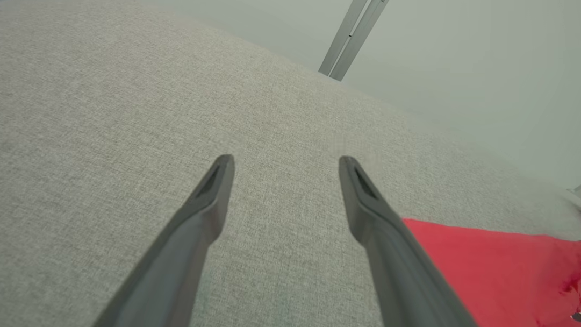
> The garment at pixel (494, 271) vs point (317, 61): is the first one nearer the camera?
yes
> From this vantage point, how far off is point (116, 50) in cm?
about 25.3 cm
> Now determine: point (113, 90) or point (169, 264), which is farther from the camera?
point (113, 90)
> Report the depth value at point (61, 72). In cm, please.
about 20.6 cm
> Which is nearer in depth, point (457, 128) or point (528, 229)?
point (528, 229)
> Roughly how far is the garment at pixel (494, 271) from point (317, 61) in the actual scene in cm?
about 64.3 cm
